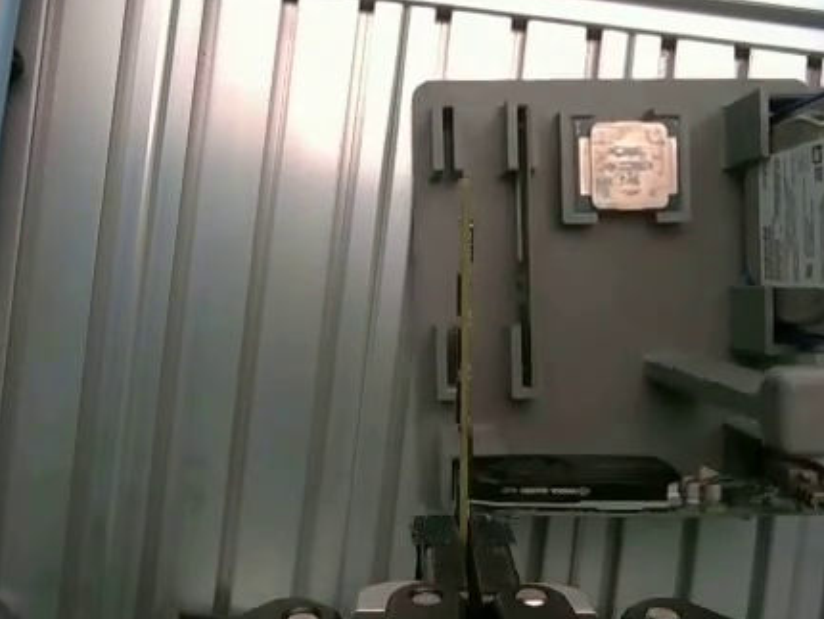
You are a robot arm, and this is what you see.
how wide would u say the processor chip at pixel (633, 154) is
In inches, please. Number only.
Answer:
1.7
